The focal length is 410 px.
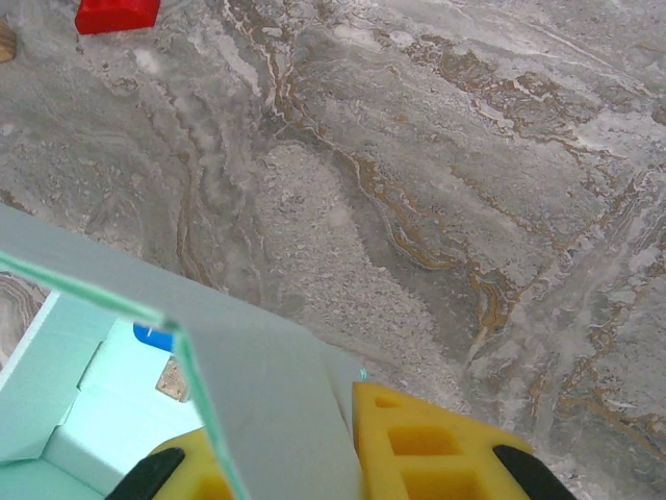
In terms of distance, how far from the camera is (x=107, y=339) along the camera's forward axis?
0.218m

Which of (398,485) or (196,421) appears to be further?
(196,421)

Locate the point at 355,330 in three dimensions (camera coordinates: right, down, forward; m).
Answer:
(0.011, 0.041, 0.207)

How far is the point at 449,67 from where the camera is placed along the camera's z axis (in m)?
0.257

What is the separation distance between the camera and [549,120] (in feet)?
0.764

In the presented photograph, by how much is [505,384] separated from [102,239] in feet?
0.796

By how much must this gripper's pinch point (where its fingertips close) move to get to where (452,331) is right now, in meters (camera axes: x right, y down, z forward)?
(0.057, 0.005, 0.107)

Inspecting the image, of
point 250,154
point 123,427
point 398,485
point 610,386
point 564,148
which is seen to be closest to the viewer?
point 398,485

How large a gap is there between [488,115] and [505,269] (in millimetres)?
96

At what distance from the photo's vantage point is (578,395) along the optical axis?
0.596ft

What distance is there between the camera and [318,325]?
8.31 inches

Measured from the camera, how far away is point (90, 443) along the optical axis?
201mm

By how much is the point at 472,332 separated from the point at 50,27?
40.0 cm

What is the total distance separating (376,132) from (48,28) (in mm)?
297

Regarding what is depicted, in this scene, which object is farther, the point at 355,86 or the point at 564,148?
the point at 355,86

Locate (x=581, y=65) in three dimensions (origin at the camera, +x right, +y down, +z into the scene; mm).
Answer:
(149, -112, 243)

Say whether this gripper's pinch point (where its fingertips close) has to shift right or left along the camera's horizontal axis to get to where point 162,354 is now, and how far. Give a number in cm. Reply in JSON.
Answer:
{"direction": "left", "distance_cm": 9.1}

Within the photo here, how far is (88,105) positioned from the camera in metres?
0.295

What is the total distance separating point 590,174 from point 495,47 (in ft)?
0.338

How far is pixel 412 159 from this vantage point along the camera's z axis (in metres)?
0.238

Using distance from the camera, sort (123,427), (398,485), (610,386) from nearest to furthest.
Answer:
(398,485) < (610,386) < (123,427)

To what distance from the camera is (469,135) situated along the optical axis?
23.7 cm

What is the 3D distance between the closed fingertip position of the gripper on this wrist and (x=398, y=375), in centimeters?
11.0

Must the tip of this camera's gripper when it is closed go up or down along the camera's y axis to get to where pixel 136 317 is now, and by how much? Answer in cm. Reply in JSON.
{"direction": "up", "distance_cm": 2.7}

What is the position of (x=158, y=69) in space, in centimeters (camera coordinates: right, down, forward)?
(-12.9, -13.3, 29.7)

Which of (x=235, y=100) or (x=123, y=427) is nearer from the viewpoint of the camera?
(x=123, y=427)

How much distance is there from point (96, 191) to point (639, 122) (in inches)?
13.02
